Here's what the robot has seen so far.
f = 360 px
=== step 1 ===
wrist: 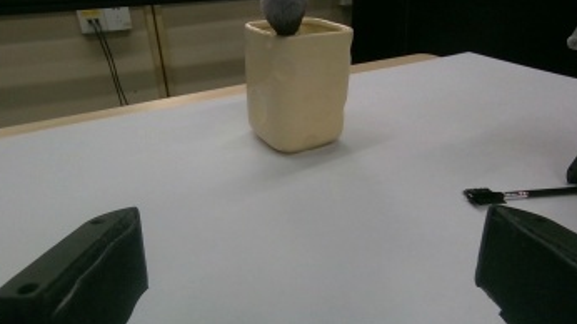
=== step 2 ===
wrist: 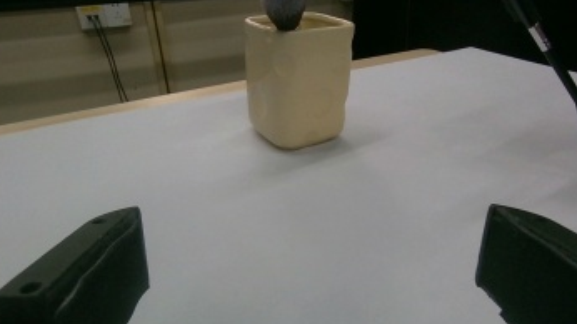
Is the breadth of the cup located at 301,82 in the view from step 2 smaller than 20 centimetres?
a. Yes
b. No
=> a
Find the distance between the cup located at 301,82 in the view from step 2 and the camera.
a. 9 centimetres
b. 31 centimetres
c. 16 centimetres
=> b
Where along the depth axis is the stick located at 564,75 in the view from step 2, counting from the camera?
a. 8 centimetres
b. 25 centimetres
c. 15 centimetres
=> b
